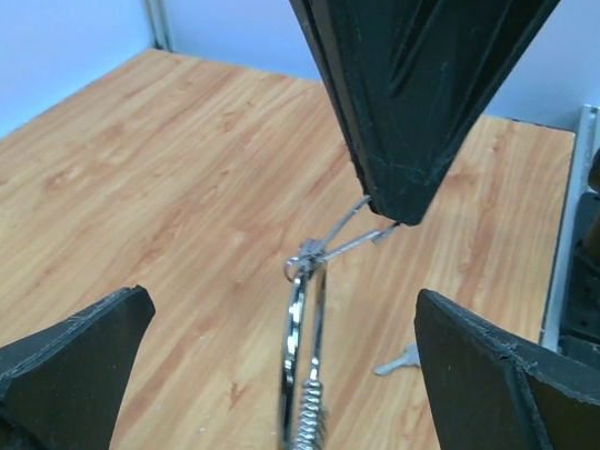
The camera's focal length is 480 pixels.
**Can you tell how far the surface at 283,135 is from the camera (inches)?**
Estimated at 25.4 in.

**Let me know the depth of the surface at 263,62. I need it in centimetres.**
That's 85.8 cm.

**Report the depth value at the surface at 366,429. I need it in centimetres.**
It's roughly 34.9 cm from the lens.

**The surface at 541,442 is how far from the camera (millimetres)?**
About 78 mm.

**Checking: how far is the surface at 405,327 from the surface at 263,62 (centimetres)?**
I'd say 60.0 cm.

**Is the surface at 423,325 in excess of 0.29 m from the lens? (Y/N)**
N.

